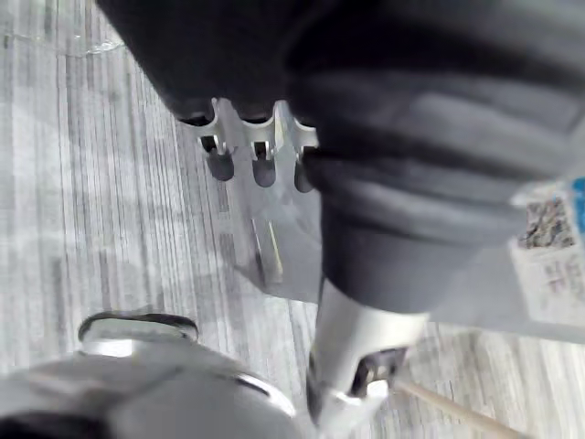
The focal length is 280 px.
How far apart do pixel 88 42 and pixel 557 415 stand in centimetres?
162.8

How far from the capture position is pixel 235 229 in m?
0.61

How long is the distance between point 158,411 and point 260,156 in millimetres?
125

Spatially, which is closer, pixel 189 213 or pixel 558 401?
pixel 189 213

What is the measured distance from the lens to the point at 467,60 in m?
0.04

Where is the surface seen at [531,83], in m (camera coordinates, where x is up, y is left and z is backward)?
(0.023, -0.037, -0.044)

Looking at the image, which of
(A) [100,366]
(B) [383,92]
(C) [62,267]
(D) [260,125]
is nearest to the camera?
(B) [383,92]

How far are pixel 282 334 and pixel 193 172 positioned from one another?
1.320 ft

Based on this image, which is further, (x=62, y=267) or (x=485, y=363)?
(x=485, y=363)

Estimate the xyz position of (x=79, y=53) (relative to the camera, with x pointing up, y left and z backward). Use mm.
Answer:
(347, 438, -553)

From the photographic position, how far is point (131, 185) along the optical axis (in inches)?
21.63

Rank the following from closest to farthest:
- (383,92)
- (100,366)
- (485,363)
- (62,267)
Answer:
(383,92) < (100,366) < (62,267) < (485,363)

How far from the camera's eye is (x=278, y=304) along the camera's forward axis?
0.62 metres

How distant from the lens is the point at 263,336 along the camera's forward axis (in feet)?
1.95

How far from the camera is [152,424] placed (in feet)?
0.26

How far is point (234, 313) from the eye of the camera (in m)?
0.58

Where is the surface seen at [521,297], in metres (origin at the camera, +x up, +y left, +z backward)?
(-0.059, -0.186, -0.232)

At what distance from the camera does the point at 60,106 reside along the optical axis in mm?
527

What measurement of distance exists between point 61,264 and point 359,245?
24.02 inches

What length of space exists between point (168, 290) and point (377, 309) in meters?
0.56

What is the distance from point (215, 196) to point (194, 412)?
554mm

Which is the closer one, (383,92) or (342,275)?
(383,92)

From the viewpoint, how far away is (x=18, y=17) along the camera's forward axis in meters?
0.52
